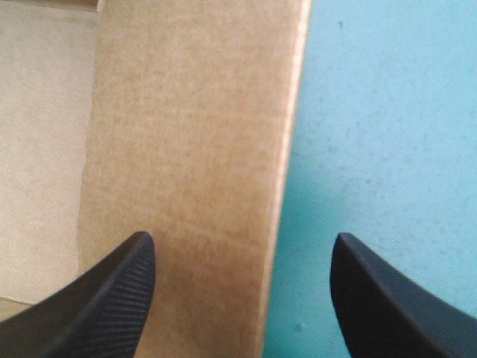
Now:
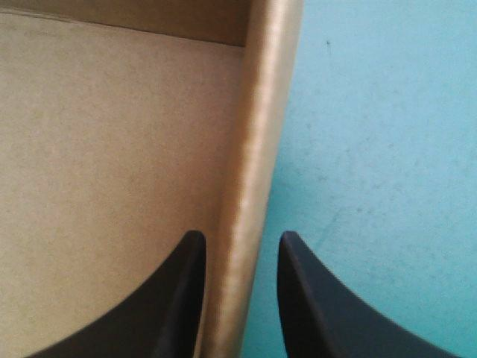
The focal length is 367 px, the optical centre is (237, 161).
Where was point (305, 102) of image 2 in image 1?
[318, 77]
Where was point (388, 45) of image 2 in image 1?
[397, 25]
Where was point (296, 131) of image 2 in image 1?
[308, 104]
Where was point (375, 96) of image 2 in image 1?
[384, 72]
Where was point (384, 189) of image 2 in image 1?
[393, 161]
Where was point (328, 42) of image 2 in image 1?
[340, 23]
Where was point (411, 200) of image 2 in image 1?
[419, 173]
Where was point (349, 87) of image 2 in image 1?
[359, 64]
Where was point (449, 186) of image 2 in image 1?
[459, 161]
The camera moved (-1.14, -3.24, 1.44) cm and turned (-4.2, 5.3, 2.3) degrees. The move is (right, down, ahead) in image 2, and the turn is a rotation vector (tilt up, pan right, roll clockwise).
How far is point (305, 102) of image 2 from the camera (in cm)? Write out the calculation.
Match in image 1: (318, 77)
Lens distortion: small
Corrected for the turn = (318, 77) rotated by (4.2, -5.3, -2.3) degrees = (280, 47)
Parallax in y = 47 - 102 = -55 px
Pixels from centre = 47 - 161 = -114 px
Depth = (focal length * move down - pixels from centre * move ahead) / parallax = (367 * (-3.24) - (-114) * 1.44) / (-55) = (-1189.08 - (-164.16)) / (-55) = -1024.92 / (-55) = 18.6 cm
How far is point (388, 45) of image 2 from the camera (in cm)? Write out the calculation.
Match in image 1: (397, 25)
Lens distortion: small
Corrected for the turn = (397, 25) rotated by (4.2, -5.3, -2.3) degrees = (356, -7)
Parallax in y = -7 - 45 = -52 px
Pixels from centre = -7 - 161 = -168 px
Depth = (focal length * move down - pixels from centre * move ahead) / parallax = (367 * (-3.24) - (-168) * 1.44) / (-52) = (-1189.08 - (-241.92)) / (-52) = -947.16 / (-52) = 18.2 cm
